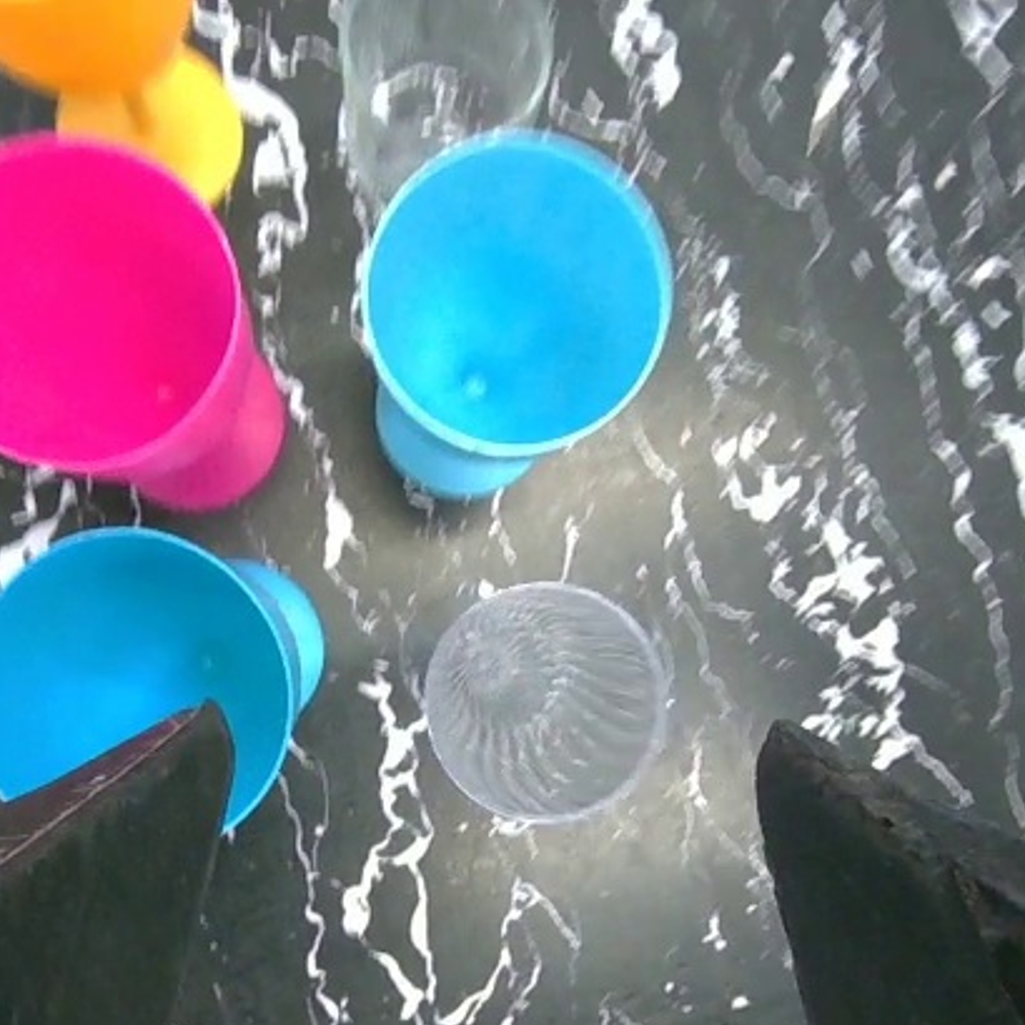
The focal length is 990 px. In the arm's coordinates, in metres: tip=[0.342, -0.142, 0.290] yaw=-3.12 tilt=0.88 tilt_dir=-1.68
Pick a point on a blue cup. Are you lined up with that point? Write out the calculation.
Blue cup: pixel (515, 274)
Where the gripper would land if lowered vertically: (403, 650)
Error right in the image: about 0.031 m
Error up in the image: about 0.127 m
Image right, in the arm's axes = (cos(yaw), sin(yaw)) = (cos(-3.12), sin(-3.12)) = (-1.000, -0.022)
Image up, in the arm's axes = (-sin(yaw), cos(yaw)) = (0.022, -1.000)
Move = error right * image right + error up * image up = 0.031 * (-1.000, -0.022) + 0.127 * (0.022, -1.000) = (-0.028, -0.128) m
Goal = tip + move = (0.342, -0.142) + (-0.028, -0.128) = (0.314, -0.270) m
Length of the move = sqrt((-0.028)^2 + (-0.128)^2) = 0.131 m
Lined up (within 0.02 m)? 0.131 >= 0.02, so no
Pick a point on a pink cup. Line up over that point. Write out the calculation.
Pink cup: pixel (71, 304)
Where the gripper would land if lowered vertically: (403, 650)
Error right in the image: about -0.110 m
Error up in the image: about 0.112 m
Image right, in the arm's axes = (cos(yaw), sin(yaw)) = (cos(-3.12), sin(-3.12)) = (-1.000, -0.022)
Image up, in the arm's axes = (-sin(yaw), cos(yaw)) = (0.022, -1.000)
Move = error right * image right + error up * image up = -0.110 * (-1.000, -0.022) + 0.112 * (0.022, -1.000) = (0.112, -0.110) m
Goal = tip + move = (0.342, -0.142) + (0.112, -0.110) = (0.454, -0.252) m
Length of the move = sqrt(0.112^2 + (-0.110)^2) = 0.157 m
Lined up to begin with (within 0.02 m)? 0.157 >= 0.02, so no
